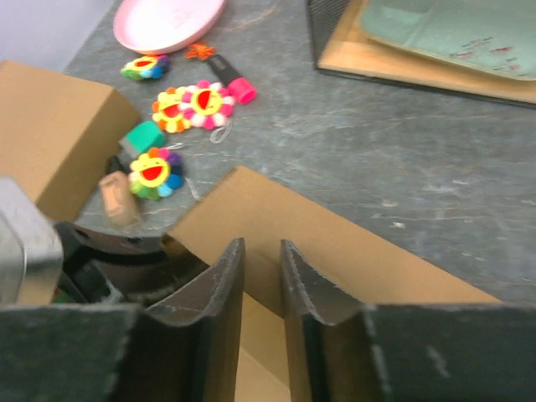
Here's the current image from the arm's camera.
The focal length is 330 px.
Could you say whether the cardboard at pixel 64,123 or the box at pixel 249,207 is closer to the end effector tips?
the box
